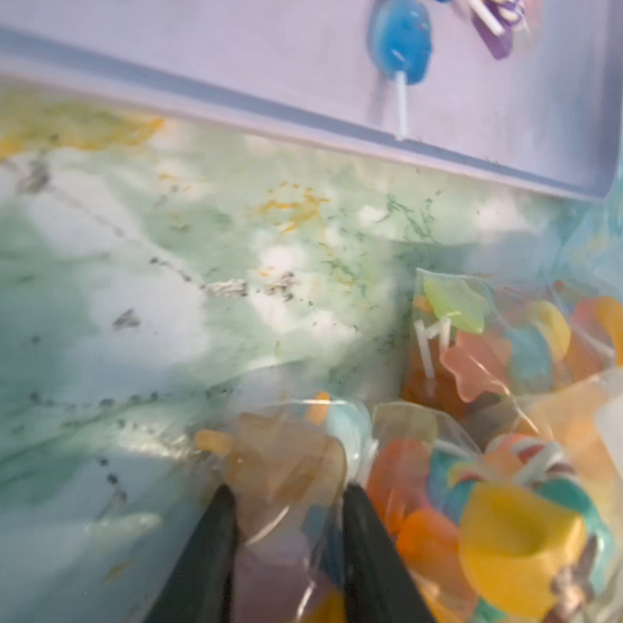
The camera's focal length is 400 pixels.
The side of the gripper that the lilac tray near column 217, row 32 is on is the left.
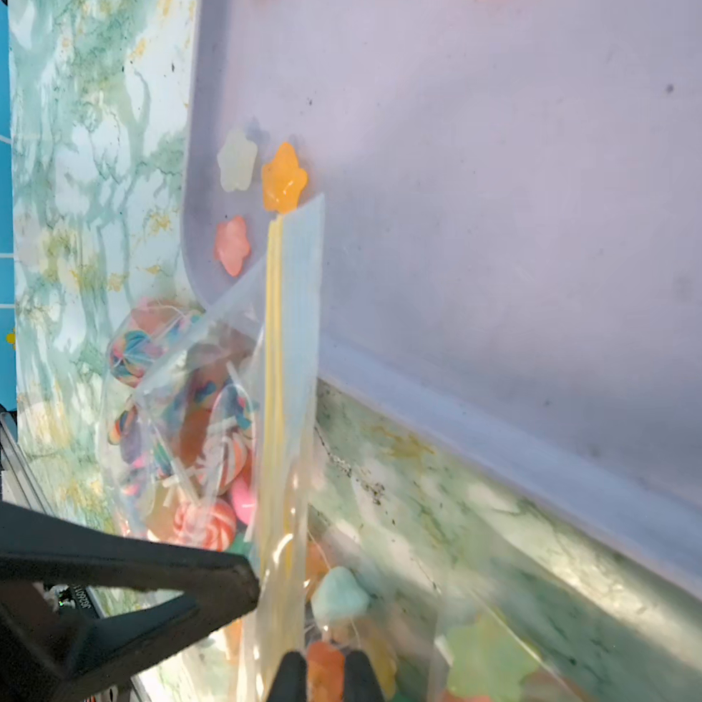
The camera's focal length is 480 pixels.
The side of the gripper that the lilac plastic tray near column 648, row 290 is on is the right.
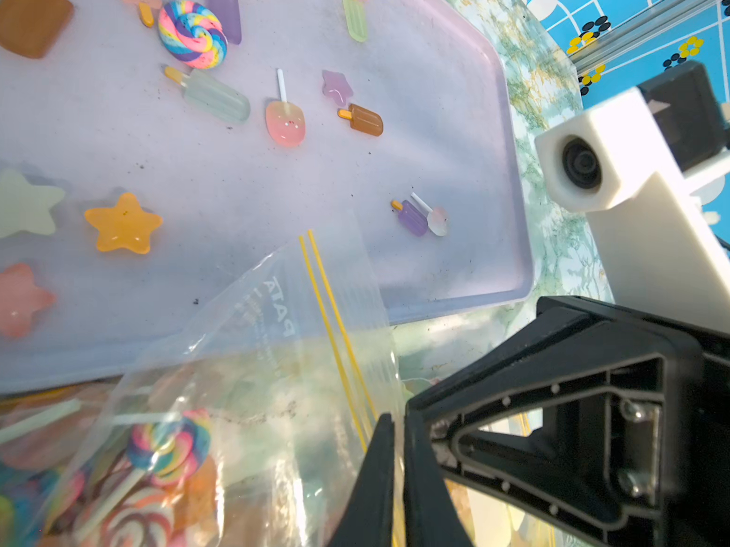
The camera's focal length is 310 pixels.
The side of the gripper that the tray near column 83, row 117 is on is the left.
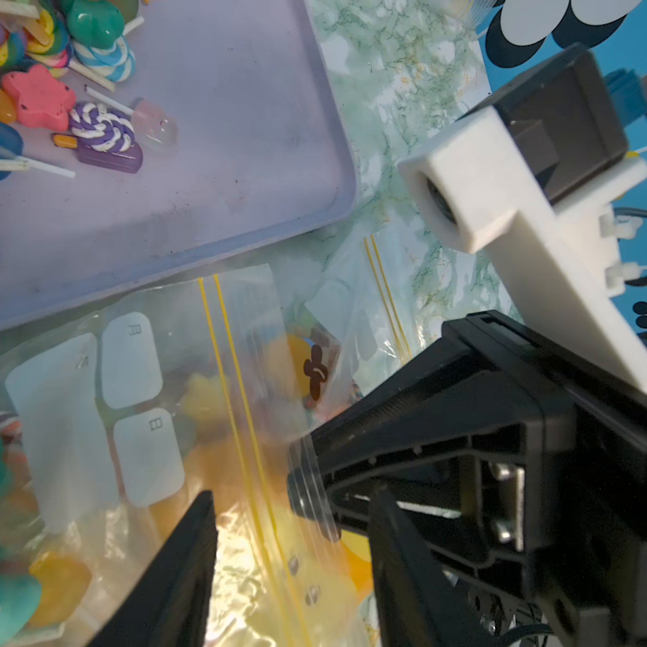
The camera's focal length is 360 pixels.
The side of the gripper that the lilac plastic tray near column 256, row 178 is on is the left.
